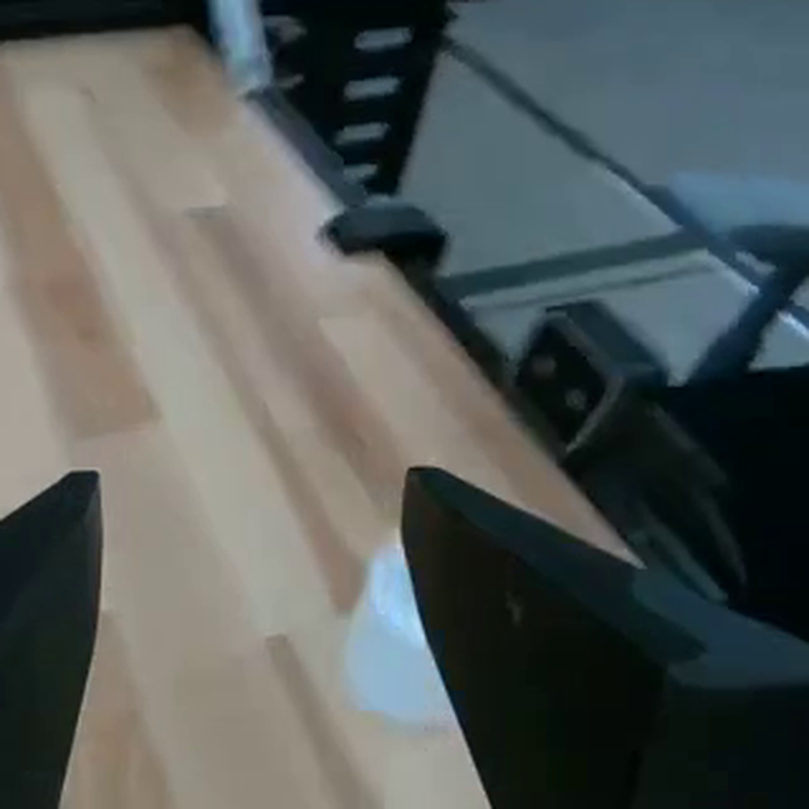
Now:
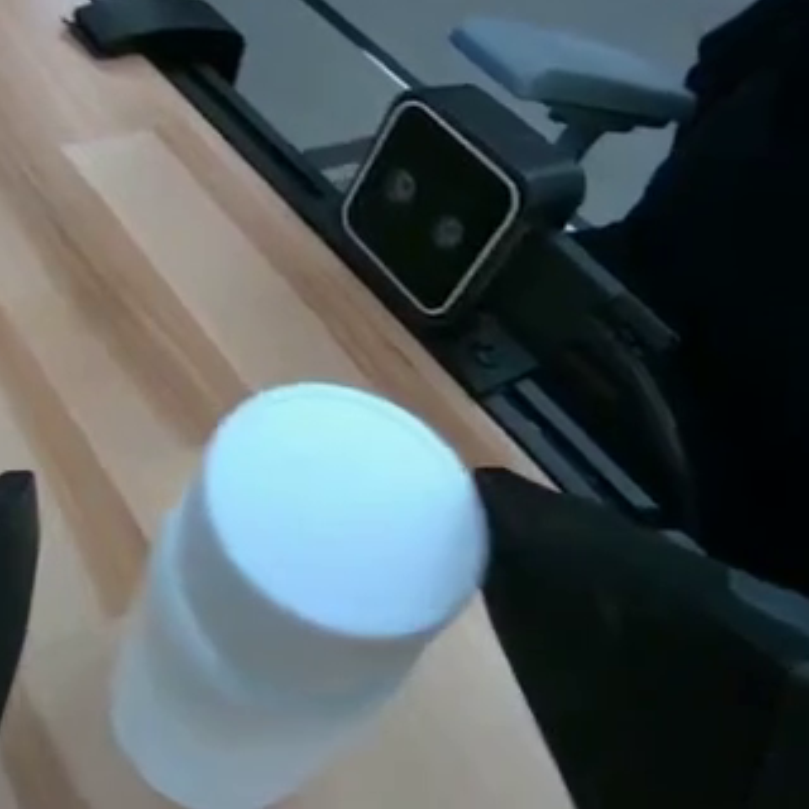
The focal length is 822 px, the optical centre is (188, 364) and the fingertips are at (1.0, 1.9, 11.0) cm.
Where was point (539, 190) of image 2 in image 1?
[631, 380]
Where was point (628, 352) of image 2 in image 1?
[701, 489]
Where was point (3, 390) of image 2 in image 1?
[282, 484]
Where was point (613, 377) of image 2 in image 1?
[690, 505]
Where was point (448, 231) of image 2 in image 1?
[575, 398]
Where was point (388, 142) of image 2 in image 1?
[537, 338]
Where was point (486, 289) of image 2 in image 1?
[603, 438]
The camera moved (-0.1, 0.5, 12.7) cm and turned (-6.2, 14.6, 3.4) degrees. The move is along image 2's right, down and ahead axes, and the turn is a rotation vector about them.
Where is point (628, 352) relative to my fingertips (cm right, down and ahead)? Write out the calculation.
Match in image 1: (701, 489)
Lens distortion: small
Corrected for the turn = (701, 489) rotated by (6.2, -14.6, -3.4) degrees = (445, 369)
Disparity in x = 445 − 628 = -183 px
Pixels from centre = 445 − 188 = 257 px
Depth = (focal length × move right − pixels from centre × move ahead) ÷ disparity = (822 × (-0.1) − 257 × 12.7) ÷ (-183) = (-82.2 − 3263.9) ÷ (-183) = -3346.1 ÷ (-183) = 18.3 cm
Right of the camera = (x − centre x) × depth ÷ focal length = (628 − 188) × 18.3 ÷ 822 = 9.8 cm
Down from the camera = (y − centre y) × depth ÷ focal length = (352 − 364) × 18.3 ÷ 822 = -0.3 cm
From the fingertips = (right, down, depth) − fingertips = (9.8, -0.3, 18.3) − (1.0, 1.9, 11.0) = (8.8, -2.2, 7.3) cm
Would closing now pinch that exact spot? no
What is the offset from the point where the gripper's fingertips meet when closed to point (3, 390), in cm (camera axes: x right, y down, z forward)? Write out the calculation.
Match in image 1: (282, 484)
Lens distortion: small
Corrected for the turn = (282, 484) rotated by (6.2, -14.6, -3.4) degrees = (76, 394)
Disparity in x = 76 − 3 = 73 px
Pixels from centre = 76 − 188 = -112 px
Depth = (focal length × move right − pixels from centre × move ahead) ÷ disparity = (822 × (-0.1) − (-112) × 12.7) ÷ 73 = (-82.2 − (-1422.4)) ÷ 73 = 1340.2 ÷ 73 = 18.4 cm
Right of the camera = (x − centre x) × depth ÷ focal length = (3 − 188) × 18.4 ÷ 822 = -4.1 cm
Down from the camera = (y − centre y) × depth ÷ focal length = (390 − 364) × 18.4 ÷ 822 = 0.6 cm
From the fingertips = (right, down, depth) − fingertips = (-4.1, 0.6, 18.4) − (1.0, 1.9, 11.0) = (-5.1, -1.3, 7.4) cm
Would closing now pinch that exact spot? no
